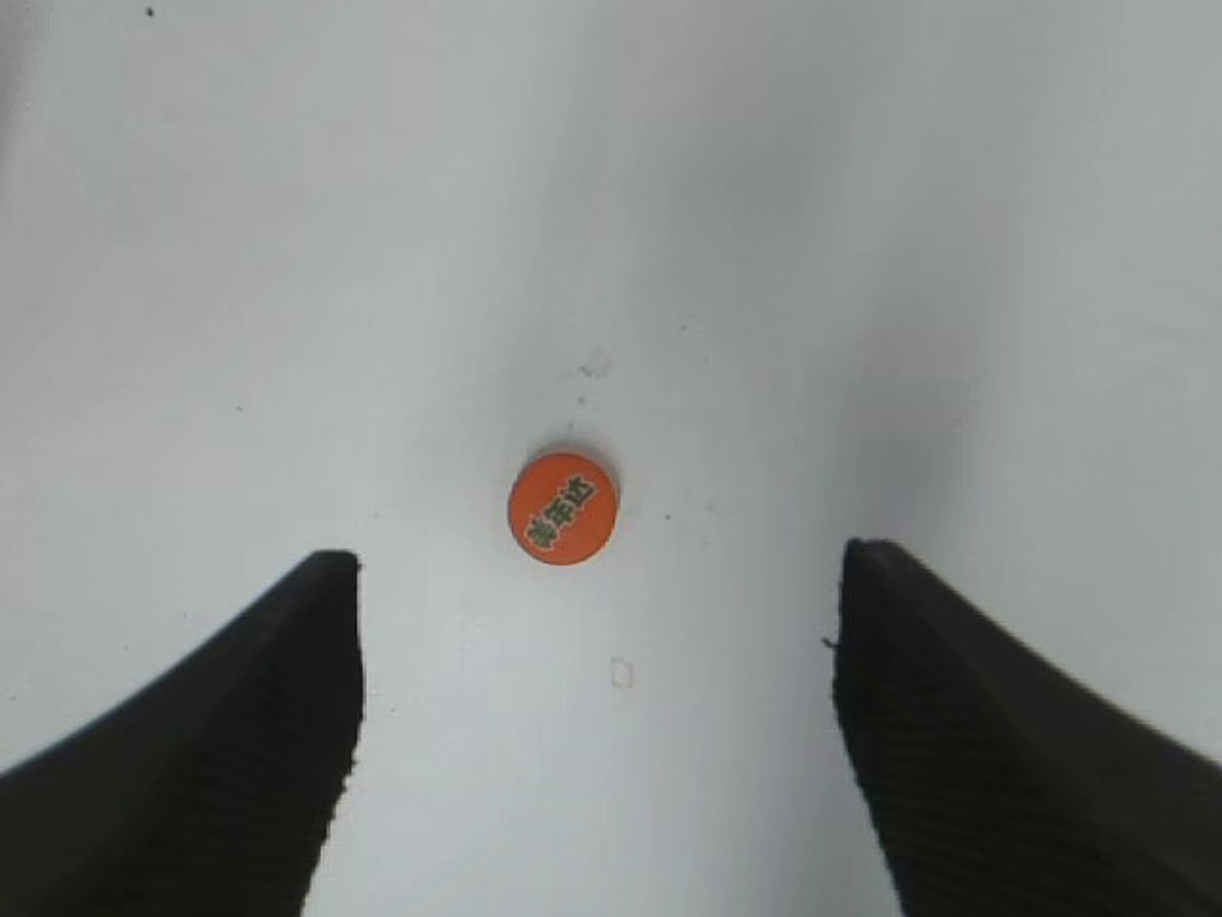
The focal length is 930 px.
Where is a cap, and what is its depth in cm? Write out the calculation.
Position in the image: (564, 501)
Opposite edges: (548, 564), (577, 451)
Size in the image = √((577 − 548)² + (564 − 451)²) = 117 px
True size ≈ 3.0 cm
Distance from the camera = focal length × true size / size in the image = 930 × 3.0 / 117 = 23.8 cm
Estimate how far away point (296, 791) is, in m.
0.097
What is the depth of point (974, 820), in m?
0.083
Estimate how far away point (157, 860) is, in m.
0.068
